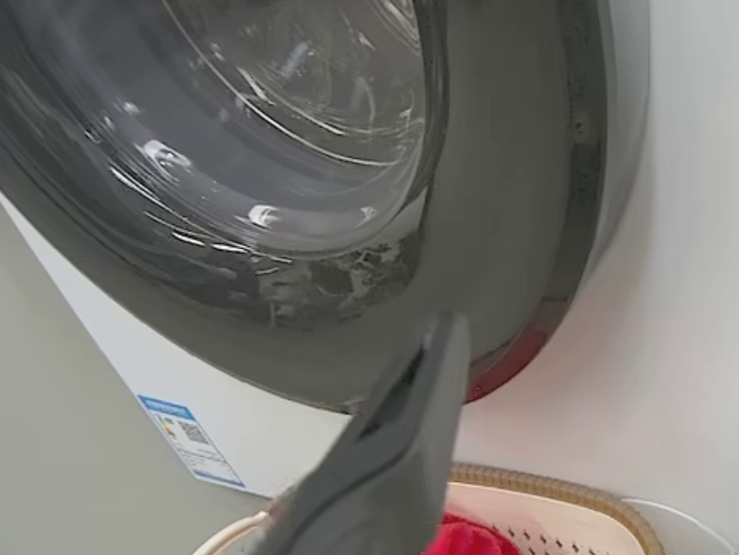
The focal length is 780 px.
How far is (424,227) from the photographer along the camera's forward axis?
39.3 centimetres

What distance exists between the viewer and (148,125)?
1.810 feet

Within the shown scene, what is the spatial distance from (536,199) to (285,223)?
21.9cm

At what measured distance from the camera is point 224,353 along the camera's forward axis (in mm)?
556

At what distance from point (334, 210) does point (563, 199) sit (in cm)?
19.6

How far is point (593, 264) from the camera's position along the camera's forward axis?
328 mm

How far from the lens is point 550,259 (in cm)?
33.4

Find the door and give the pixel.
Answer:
(221,8)

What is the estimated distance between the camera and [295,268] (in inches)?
19.37

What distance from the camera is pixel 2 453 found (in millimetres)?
1060

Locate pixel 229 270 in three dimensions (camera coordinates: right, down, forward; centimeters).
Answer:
(-8.3, -0.4, 52.7)

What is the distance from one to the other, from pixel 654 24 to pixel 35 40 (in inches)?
15.66

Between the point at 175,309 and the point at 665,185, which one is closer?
the point at 665,185

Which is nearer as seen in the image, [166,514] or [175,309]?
[175,309]

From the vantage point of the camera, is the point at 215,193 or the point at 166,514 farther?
the point at 166,514

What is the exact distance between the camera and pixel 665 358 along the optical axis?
1.262 feet

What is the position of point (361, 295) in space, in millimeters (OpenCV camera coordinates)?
(-3, 10, 458)

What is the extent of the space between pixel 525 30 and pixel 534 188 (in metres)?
0.067
